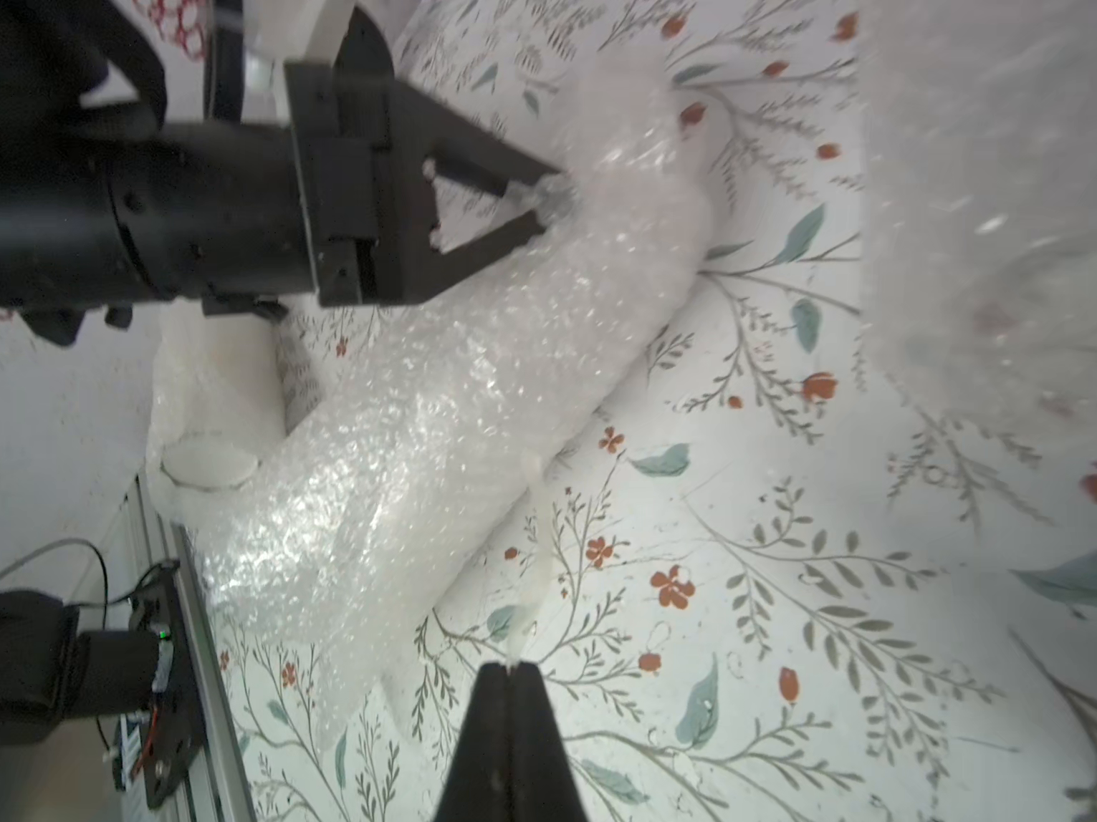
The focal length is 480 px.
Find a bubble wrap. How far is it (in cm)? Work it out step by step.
Location: (345, 538)
Endpoints: (260, 632), (677, 123)
Size in the image = √((677 − 260)² + (632 − 123)²) = 658 px
Real size ≈ 28.4 cm
Distance from the camera = focal length × real size ÷ size in the image = 480 × 28.4 ÷ 658 = 20.7 cm
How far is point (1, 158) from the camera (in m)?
0.13
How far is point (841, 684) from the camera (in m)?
0.16
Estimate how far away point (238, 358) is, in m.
0.43
